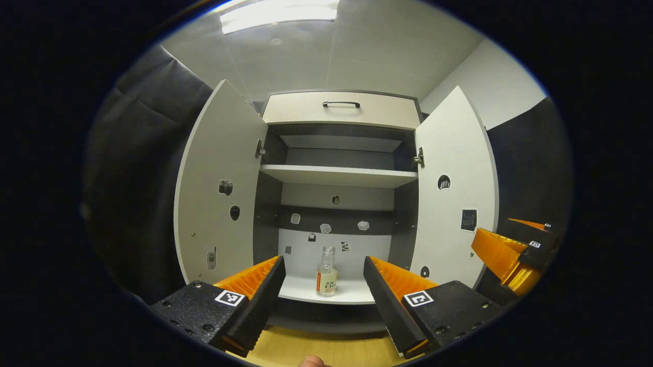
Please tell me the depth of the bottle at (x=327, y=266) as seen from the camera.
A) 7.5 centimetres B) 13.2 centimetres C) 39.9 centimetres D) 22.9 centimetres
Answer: C)
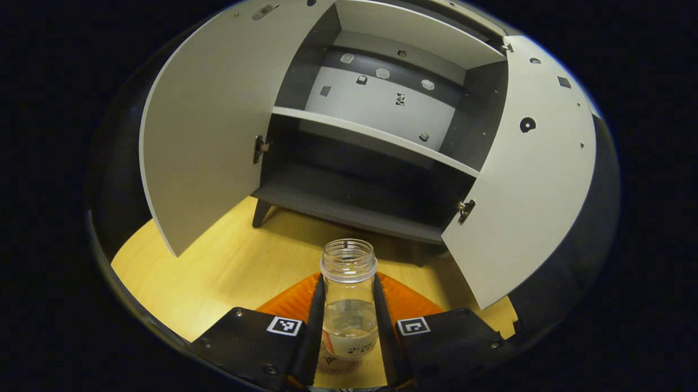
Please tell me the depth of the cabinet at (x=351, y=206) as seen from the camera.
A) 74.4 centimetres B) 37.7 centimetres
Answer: B)
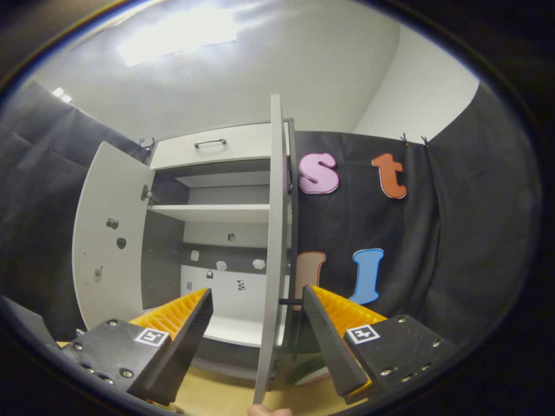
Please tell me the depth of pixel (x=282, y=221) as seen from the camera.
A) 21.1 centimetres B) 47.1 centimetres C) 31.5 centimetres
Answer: A)
